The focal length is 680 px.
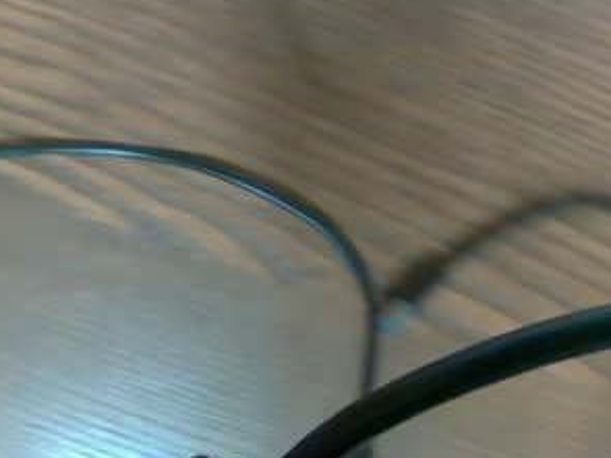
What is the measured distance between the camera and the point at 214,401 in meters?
0.28

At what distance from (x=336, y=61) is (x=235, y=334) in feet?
0.41

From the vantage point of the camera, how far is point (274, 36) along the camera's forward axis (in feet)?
0.97

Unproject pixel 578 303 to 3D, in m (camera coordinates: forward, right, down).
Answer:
(0.303, 0.120, 0.033)

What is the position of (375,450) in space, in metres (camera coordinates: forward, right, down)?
(0.288, 0.030, 0.096)

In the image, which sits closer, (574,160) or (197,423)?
(197,423)

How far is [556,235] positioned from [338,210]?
9.7cm

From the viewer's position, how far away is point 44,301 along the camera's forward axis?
0.907 feet

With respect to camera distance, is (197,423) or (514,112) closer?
(197,423)

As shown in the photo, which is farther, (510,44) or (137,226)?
(510,44)

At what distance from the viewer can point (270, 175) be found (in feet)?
0.96

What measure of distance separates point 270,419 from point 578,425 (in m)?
0.14

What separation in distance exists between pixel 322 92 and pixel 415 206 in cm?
6.4

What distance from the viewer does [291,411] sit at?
0.936 feet

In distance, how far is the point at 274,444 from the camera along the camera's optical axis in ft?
0.93

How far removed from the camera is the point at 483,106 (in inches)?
12.00

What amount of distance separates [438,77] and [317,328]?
0.400 feet

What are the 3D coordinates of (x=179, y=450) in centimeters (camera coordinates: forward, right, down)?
(27.9, -5.4, 9.4)

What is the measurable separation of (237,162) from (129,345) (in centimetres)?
9.0

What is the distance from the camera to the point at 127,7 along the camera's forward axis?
0.950 ft

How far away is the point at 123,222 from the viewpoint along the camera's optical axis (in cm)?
28.3
